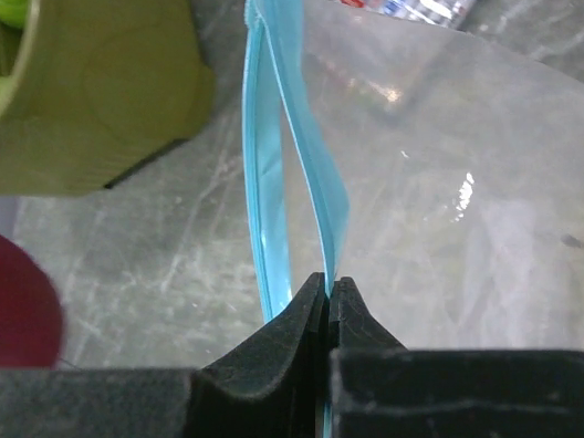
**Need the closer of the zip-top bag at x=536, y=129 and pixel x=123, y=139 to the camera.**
The zip-top bag at x=536, y=129

